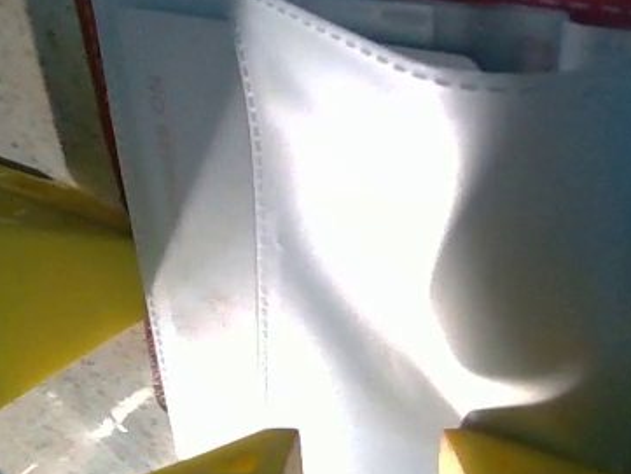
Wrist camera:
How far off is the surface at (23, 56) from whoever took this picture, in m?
0.146m

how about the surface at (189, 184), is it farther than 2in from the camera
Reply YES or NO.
YES

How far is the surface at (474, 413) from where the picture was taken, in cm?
9.0cm

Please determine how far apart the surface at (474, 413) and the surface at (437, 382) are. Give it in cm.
0.6cm

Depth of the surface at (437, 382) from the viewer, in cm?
9.1cm

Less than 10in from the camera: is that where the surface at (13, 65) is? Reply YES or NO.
YES

